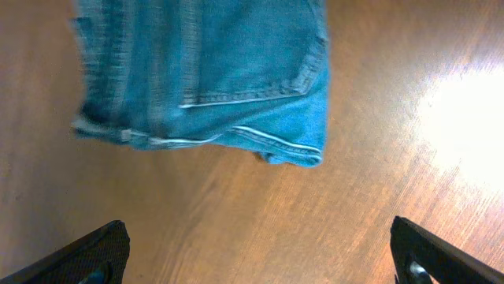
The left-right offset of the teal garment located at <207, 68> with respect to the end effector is 4.6 centimeters to the left.
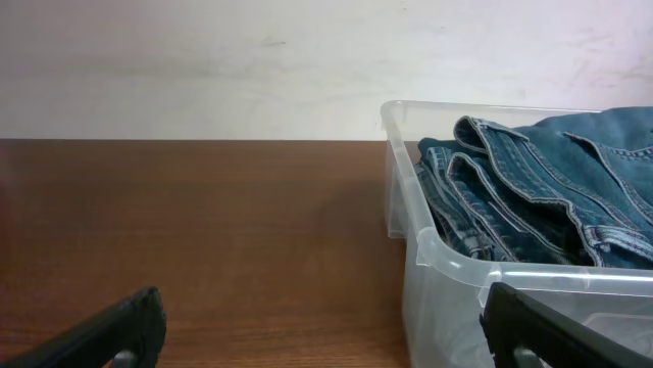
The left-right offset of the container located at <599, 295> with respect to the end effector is 13.9 centimeters to the right.
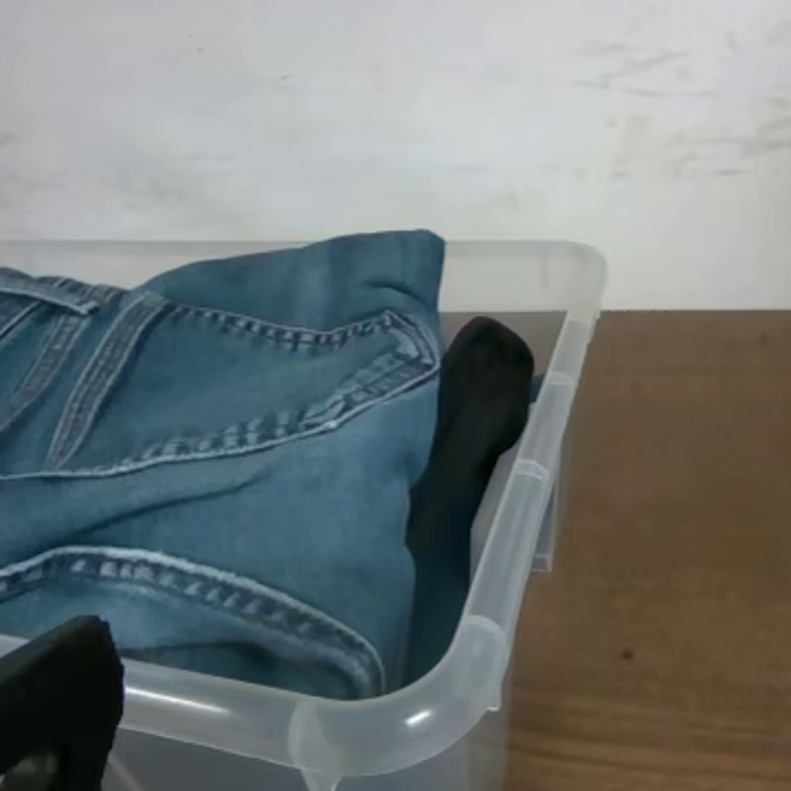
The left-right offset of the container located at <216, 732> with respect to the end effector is 4.5 centimeters to the left.
